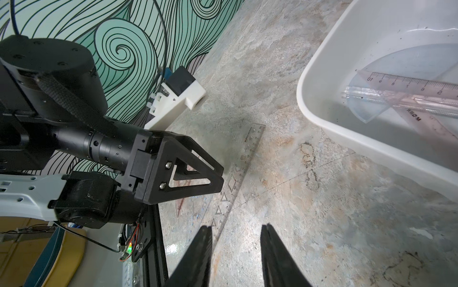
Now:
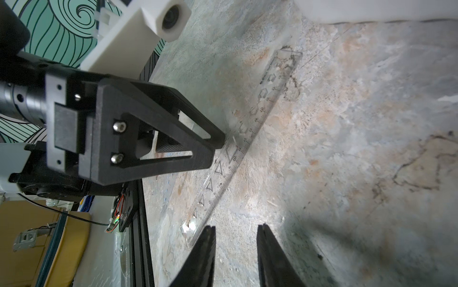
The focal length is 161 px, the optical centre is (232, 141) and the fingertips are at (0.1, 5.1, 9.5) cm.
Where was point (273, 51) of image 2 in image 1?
[297, 142]
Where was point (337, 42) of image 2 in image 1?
[347, 159]
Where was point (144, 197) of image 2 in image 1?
[162, 231]
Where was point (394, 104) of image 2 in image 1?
[384, 222]
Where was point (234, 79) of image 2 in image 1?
[262, 151]
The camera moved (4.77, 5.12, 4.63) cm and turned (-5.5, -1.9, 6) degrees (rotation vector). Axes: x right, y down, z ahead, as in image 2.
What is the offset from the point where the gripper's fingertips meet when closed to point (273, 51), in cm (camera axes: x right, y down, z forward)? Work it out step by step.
Same point in image 1: (297, 142)
Lens distortion: small, but non-square pixels can throw off triangulation
Depth by eye ≈ 14.8 cm
Right of the camera ≈ 3.7 cm
Down from the camera ≈ -7.7 cm
From the fingertips = (right, down, depth) - fingertips = (3.7, -7.7, 14.8) - (0.1, 5.1, 9.5) = (3.6, -12.8, 5.3) cm
Would the fingertips close on that exact spot? no
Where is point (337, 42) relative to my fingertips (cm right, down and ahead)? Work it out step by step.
Same point in image 1: (347, 159)
Lens distortion: small, but non-square pixels can throw off triangulation
Depth by eye ≈ 10.8 cm
Right of the camera ≈ 7.0 cm
Down from the camera ≈ -6.2 cm
From the fingertips = (right, down, depth) - fingertips = (7.0, -6.2, 10.8) - (0.1, 5.1, 9.5) = (6.9, -11.3, 1.3) cm
Would the fingertips close on that exact spot? no
